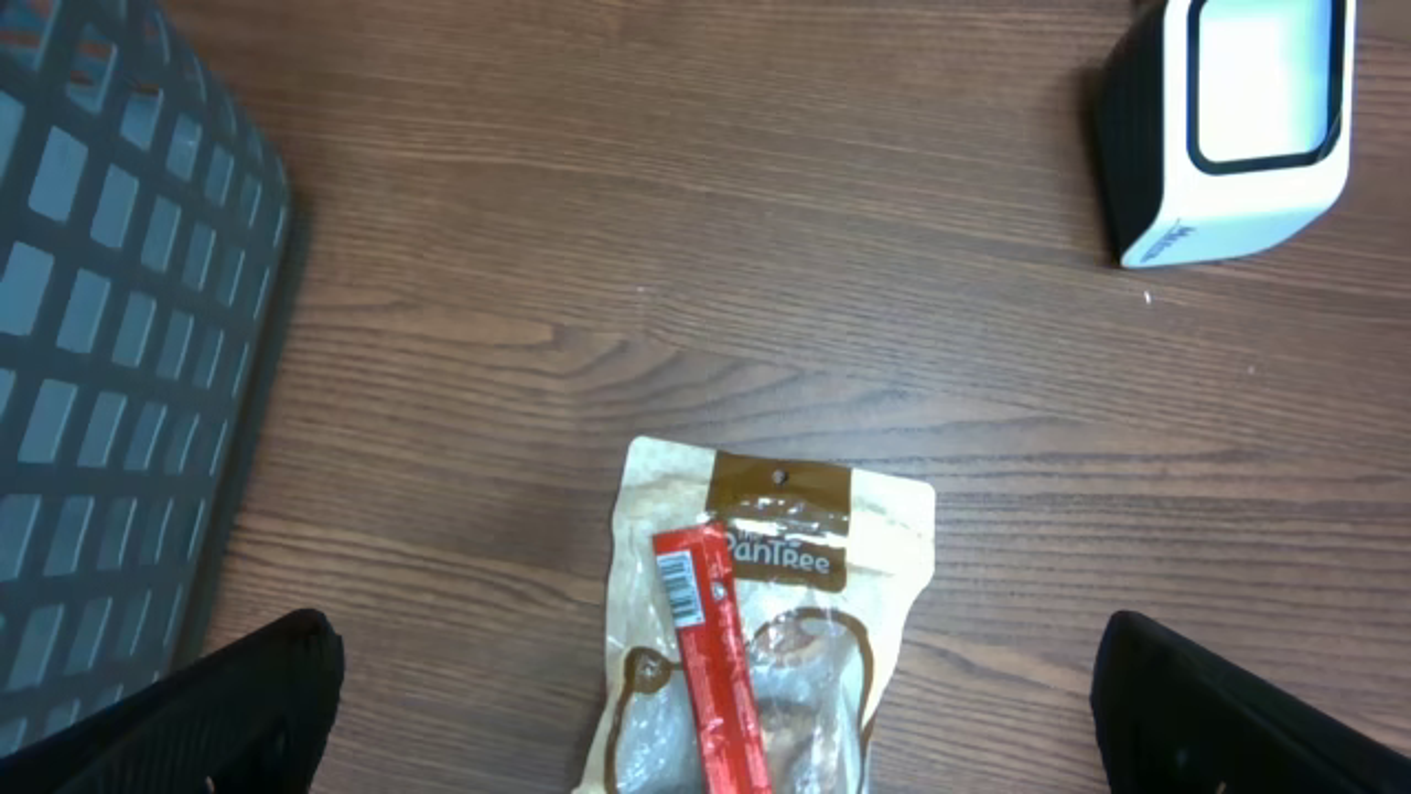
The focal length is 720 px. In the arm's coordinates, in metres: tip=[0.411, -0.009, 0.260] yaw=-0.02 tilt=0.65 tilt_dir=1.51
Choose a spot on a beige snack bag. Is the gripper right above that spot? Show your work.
Beige snack bag: pixel (830, 526)
Where the gripper would land: (689, 575)
Gap right in the image: about 0.068 m
Gap up in the image: about 0.023 m
Image right, in the arm's axes = (cos(yaw), sin(yaw)) = (cos(-0.02), sin(-0.02)) = (1.000, -0.020)
Image up, in the arm's axes = (-sin(yaw), cos(yaw)) = (0.020, 1.000)
Move = gap right * image right + gap up * image up = 0.068 * (1.000, -0.020) + 0.023 * (0.020, 1.000) = (0.068, 0.022) m
New position = tip + move = (0.411, -0.009) + (0.068, 0.022) = (0.479, 0.013) m
Length of the move = sqrt(0.068^2 + 0.022^2) = 0.071 m
Lined up (within 0.02 m)? 0.071 >= 0.02, so no
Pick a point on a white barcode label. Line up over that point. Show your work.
White barcode label: pixel (673, 563)
Where the gripper would land: (689, 575)
Gap right in the image: about -0.007 m
Gap up in the image: about 0.006 m
Image right, in the arm's axes = (cos(yaw), sin(yaw)) = (cos(-0.02), sin(-0.02)) = (1.000, -0.020)
Image up, in the arm's axes = (-sin(yaw), cos(yaw)) = (0.020, 1.000)
Move = gap right * image right + gap up * image up = -0.007 * (1.000, -0.020) + 0.006 * (0.020, 1.000) = (-0.007, 0.006) m
New position = tip + move = (0.411, -0.009) + (-0.007, 0.006) = (0.404, -0.003) m
Length of the move = sqrt((-0.007)^2 + 0.006^2) = 0.009 m
Lined up before the move (within 0.02 m)? 0.009 < 0.02, so yes
